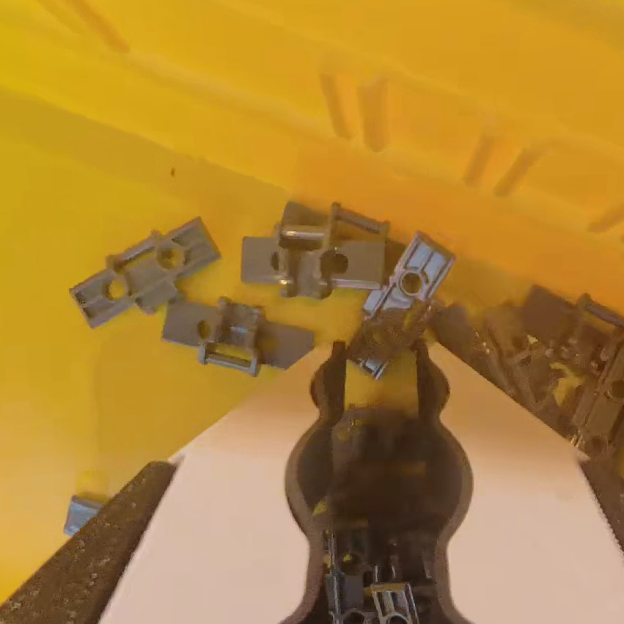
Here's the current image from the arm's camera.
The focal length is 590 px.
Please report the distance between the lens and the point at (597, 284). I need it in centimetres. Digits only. 13.0
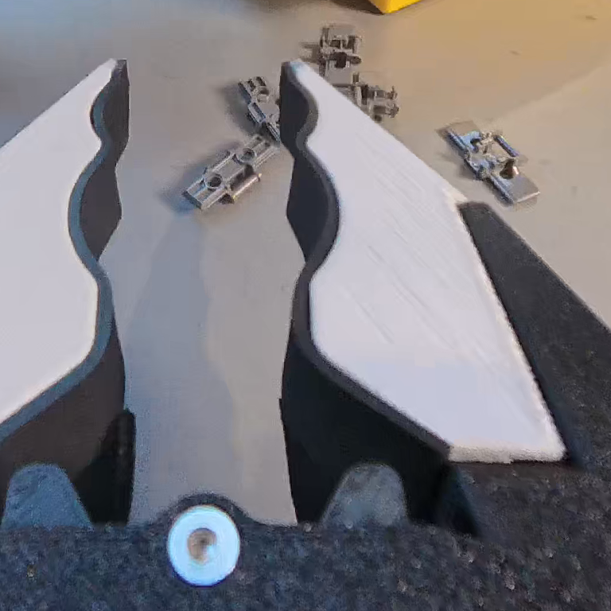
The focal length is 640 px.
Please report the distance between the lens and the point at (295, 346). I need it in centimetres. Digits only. 8.2
